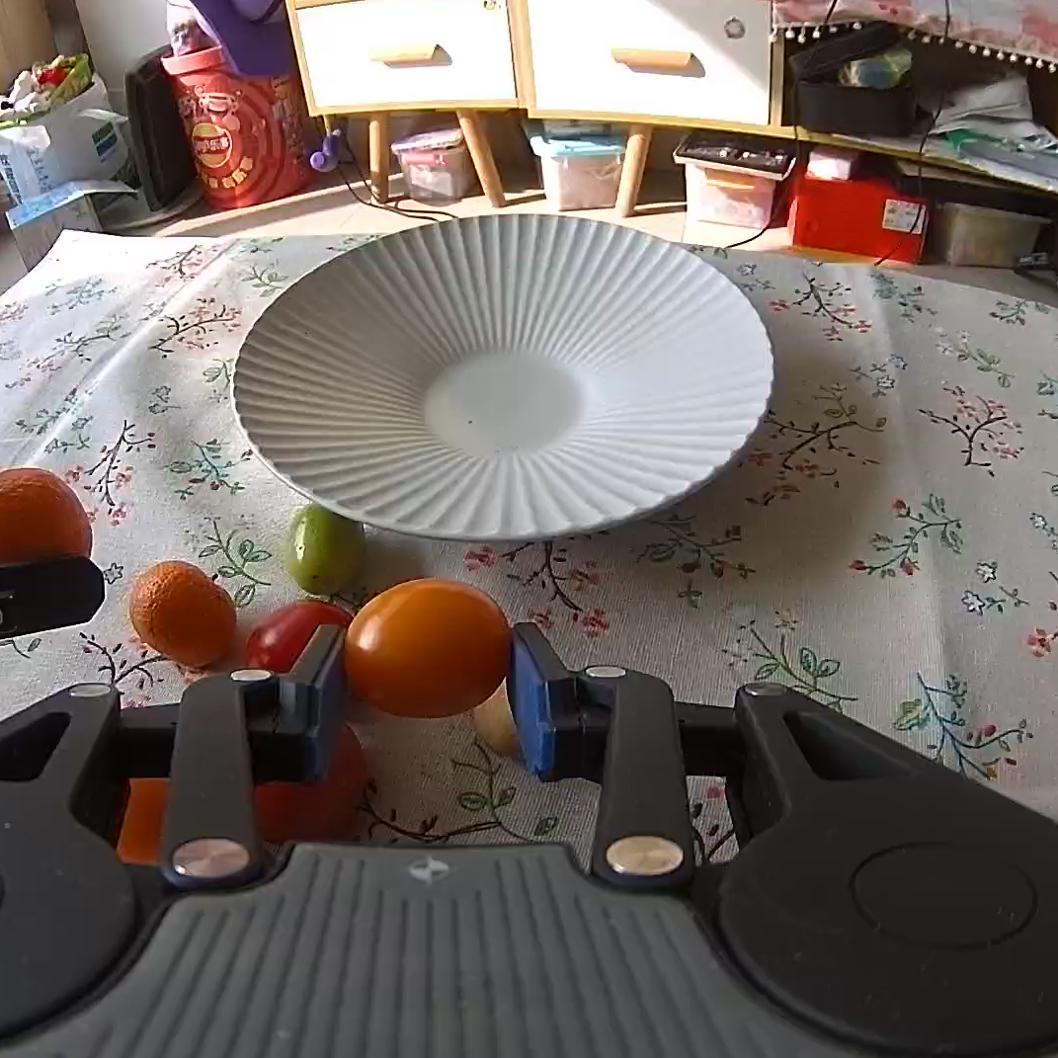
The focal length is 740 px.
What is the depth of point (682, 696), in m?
0.193
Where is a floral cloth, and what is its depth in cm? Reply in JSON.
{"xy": [927, 493], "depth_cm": 22.3}
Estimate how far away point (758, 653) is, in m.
0.197
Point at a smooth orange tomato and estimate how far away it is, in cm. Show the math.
Pixel: (428, 646)
Edge pixels: (427, 578), (427, 718)
Size in the image = 718 - 578 = 140 px
Physical size ≈ 2.8 cm
Distance = focal length * physical size / size in the image = 740 * 2.8 / 140 = 14.8 cm
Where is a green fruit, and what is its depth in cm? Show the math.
Pixel: (324, 549)
Edge pixels: (292, 548), (364, 556)
Size in the image = sqrt((364 - 292)^2 + (556 - 548)^2) = 72 px
Physical size ≈ 2.3 cm
Distance = focal length * physical size / size in the image = 740 * 2.3 / 72 = 23.6 cm
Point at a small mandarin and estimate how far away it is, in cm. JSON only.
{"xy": [183, 613], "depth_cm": 21.0}
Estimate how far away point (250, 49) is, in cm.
110.9
